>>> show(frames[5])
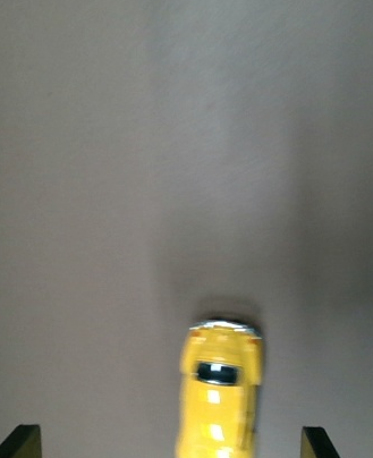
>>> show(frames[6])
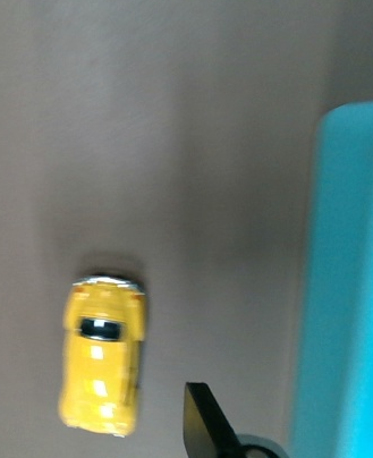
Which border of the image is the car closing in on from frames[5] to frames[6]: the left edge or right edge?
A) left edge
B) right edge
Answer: A)
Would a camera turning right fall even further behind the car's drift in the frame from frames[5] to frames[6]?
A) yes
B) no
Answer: A)
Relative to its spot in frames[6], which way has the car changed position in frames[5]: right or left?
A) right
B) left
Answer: A)
